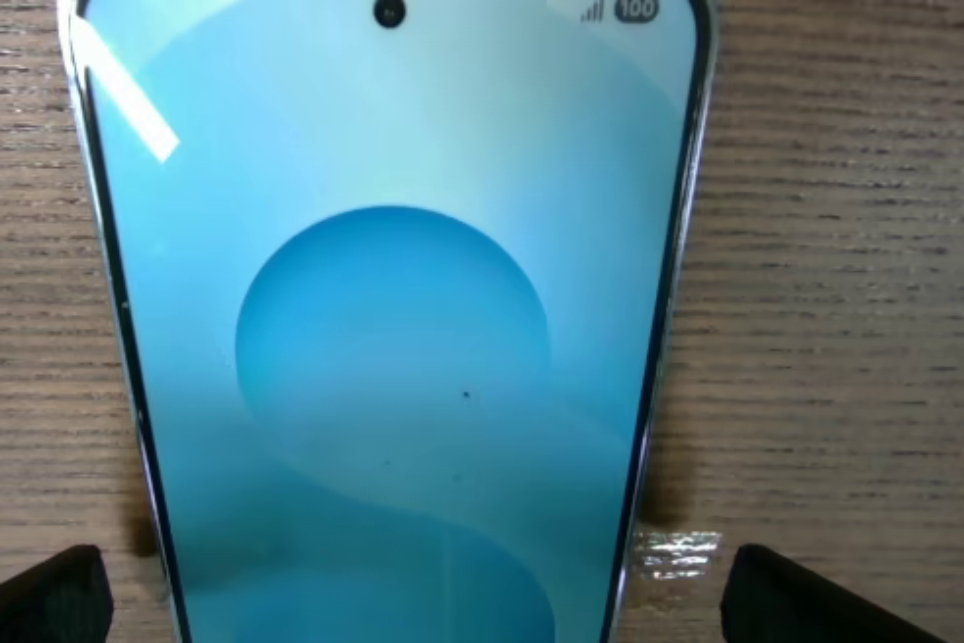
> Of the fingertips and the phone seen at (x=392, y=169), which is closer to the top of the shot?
The phone seen at (x=392, y=169) is closer to the top edge than the fingertips.
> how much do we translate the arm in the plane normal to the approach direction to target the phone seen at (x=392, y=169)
You'd go 0.003 m left and 0.059 m up.
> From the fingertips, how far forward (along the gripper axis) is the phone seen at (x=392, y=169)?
0.006 m along the approach axis.
